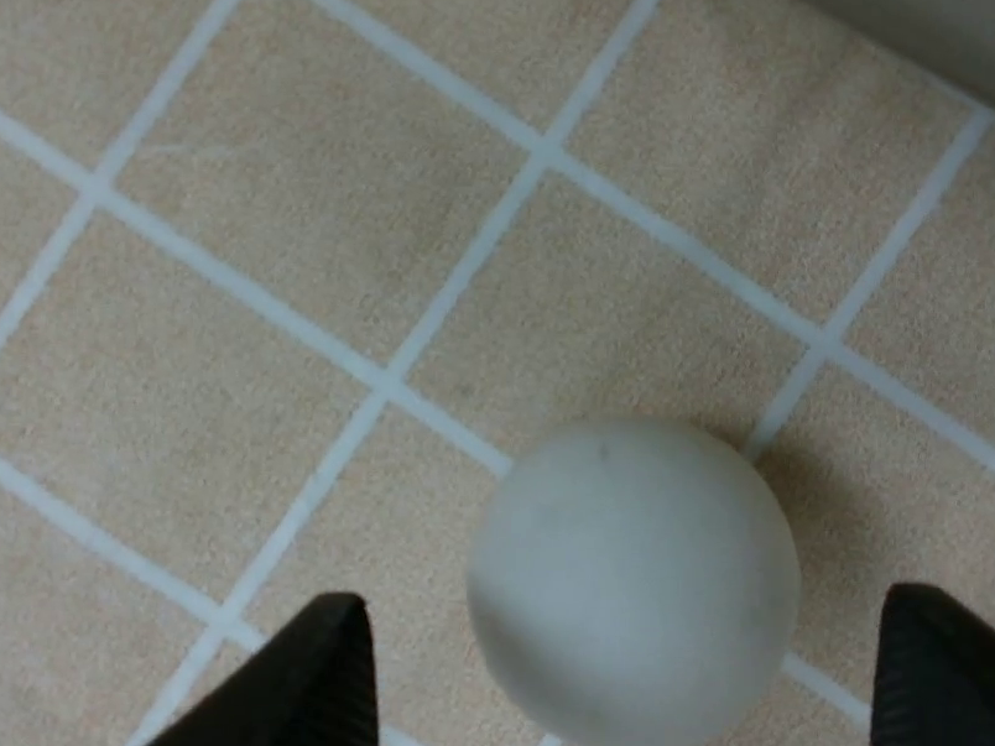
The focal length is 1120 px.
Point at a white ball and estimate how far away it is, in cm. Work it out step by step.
Location: (634, 578)
Edge pixels: (478, 536), (790, 635)
Apparent size = √((790 − 478)² + (635 − 536)²) = 327 px
Physical size ≈ 3.7 cm
Distance from the camera = focal length × physical size / apparent size = 1120 × 3.7 / 327 = 12.7 cm
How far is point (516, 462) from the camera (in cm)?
14.0
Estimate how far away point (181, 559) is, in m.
0.15
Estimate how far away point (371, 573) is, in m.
0.15
